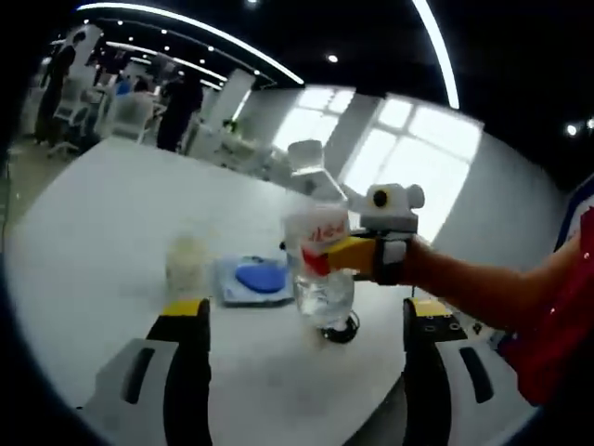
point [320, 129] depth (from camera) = 3.58 metres
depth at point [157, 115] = 2.05 metres
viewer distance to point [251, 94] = 5.59 metres
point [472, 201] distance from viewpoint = 1.66 metres
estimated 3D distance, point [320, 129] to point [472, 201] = 2.95 metres
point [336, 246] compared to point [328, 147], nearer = point [336, 246]
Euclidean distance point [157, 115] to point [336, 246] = 3.33 metres
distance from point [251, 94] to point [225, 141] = 3.97 metres
